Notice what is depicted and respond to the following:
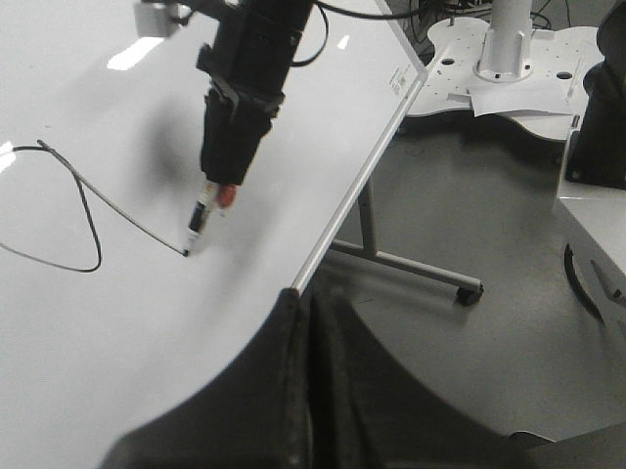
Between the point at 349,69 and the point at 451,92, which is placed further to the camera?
the point at 451,92

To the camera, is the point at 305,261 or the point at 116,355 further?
the point at 305,261

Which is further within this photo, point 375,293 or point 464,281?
point 375,293

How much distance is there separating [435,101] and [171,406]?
1849 millimetres

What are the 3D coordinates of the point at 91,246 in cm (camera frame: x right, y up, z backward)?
(-18.7, -2.8, -40.7)

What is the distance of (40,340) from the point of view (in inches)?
14.63

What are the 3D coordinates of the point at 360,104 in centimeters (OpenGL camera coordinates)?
(6.6, 15.4, -67.7)

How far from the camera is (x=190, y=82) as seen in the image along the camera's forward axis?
491 mm

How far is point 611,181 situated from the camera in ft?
1.573

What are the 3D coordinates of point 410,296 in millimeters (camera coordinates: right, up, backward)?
(306, -266, -1524)

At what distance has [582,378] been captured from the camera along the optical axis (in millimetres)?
1267

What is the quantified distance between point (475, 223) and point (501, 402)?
64.3 centimetres

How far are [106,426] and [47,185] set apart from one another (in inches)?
8.00

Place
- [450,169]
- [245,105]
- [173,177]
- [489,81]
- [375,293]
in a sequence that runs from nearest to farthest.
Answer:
[245,105] → [173,177] → [375,293] → [450,169] → [489,81]

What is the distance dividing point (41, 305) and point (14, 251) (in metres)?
0.046

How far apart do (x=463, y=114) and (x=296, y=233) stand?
1788 mm

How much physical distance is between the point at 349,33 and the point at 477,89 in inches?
59.90

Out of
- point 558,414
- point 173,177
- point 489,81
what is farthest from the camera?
point 489,81

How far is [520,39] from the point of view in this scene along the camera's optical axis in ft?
6.321

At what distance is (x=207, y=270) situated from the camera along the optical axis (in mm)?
482

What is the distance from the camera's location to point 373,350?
0.285 feet

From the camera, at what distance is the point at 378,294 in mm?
1548

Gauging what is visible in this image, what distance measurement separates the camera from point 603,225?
47.3 cm
